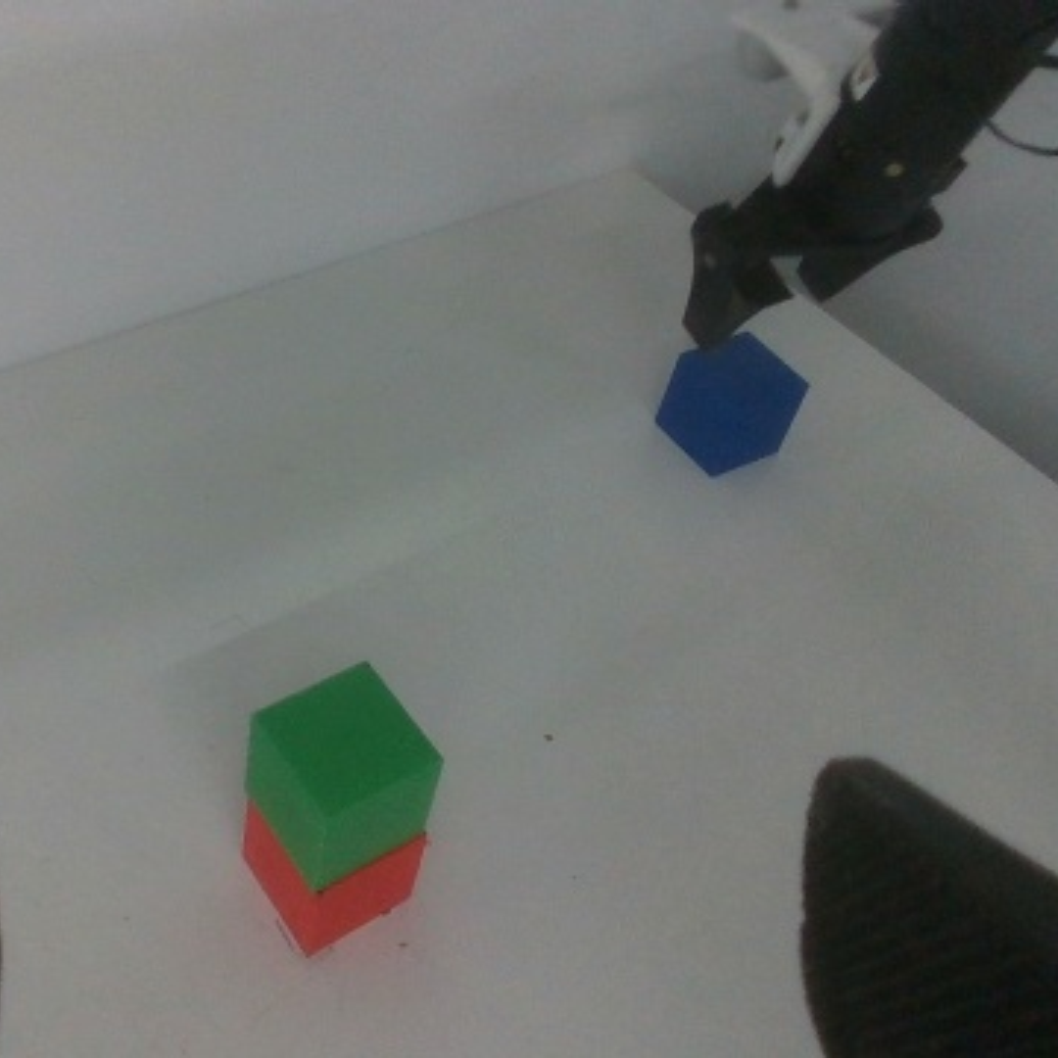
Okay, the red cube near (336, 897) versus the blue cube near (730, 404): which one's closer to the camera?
the red cube
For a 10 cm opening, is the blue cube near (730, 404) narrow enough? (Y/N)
Y
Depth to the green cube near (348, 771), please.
~17.7 in
